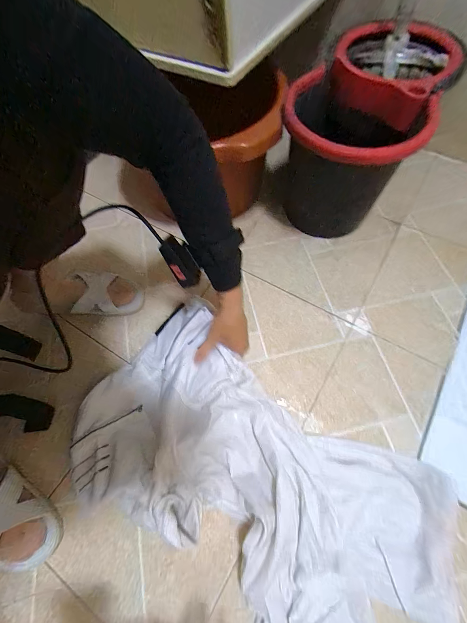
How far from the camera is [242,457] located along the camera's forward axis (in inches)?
15.53

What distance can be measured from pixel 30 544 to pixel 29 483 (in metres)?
0.085

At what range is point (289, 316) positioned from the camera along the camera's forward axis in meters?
0.524

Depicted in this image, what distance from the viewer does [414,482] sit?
1.190ft

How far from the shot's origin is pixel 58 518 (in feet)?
1.238

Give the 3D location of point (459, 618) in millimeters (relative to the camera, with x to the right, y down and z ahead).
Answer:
(291, 396, 303)

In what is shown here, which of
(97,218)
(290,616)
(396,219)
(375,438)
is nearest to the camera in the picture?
(290,616)

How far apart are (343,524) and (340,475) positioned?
63 mm

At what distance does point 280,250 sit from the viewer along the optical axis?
23.24 inches

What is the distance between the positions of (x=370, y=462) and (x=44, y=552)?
511 millimetres

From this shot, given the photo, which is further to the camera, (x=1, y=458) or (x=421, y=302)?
(x=421, y=302)

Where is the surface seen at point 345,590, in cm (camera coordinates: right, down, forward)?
(15.2, 37.8, 32.2)

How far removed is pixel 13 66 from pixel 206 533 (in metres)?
0.579

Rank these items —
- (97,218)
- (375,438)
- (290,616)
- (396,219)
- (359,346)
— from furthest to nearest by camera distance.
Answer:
(97,218), (396,219), (359,346), (375,438), (290,616)

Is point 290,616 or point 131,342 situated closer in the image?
point 290,616

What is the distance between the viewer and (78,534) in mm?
372

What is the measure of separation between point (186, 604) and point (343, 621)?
21.1 cm

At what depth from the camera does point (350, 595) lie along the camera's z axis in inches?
12.59

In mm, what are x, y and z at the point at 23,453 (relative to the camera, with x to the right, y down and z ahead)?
(-363, 248, 429)

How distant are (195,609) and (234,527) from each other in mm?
108

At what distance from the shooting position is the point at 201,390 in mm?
408

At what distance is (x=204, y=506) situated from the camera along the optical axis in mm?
381
